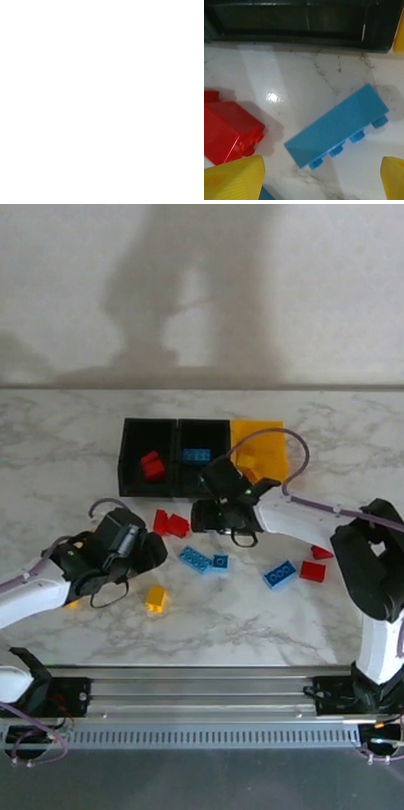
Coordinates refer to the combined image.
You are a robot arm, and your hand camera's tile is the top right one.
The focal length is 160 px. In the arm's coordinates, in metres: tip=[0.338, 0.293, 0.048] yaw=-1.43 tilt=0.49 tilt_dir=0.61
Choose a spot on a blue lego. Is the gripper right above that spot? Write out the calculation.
Blue lego: at (338, 125)
Where the gripper would land: (324, 161)
Offset right in the picture ≈ 0.008 m
Offset up in the picture ≈ 0.022 m
Picture right, in the arm's axes = (cos(yaw), sin(yaw)) = (cos(-1.43), sin(-1.43)) = (0.140, -0.990)
Picture up, in the arm's axes = (-sin(yaw), cos(yaw)) = (0.990, 0.140)
Move = offset right × picture right + offset up × picture up = 0.008 × (0.140, -0.990) + 0.022 × (0.990, 0.140) = (0.023, -0.005) m
Target = tip + move = (0.338, 0.293) + (0.023, -0.005) = (0.361, 0.288) m
Distance to move = √(0.023² + (-0.005)²) = 0.024 m
Lined up (within 0.02 m)? 0.024 ≥ 0.02, so no
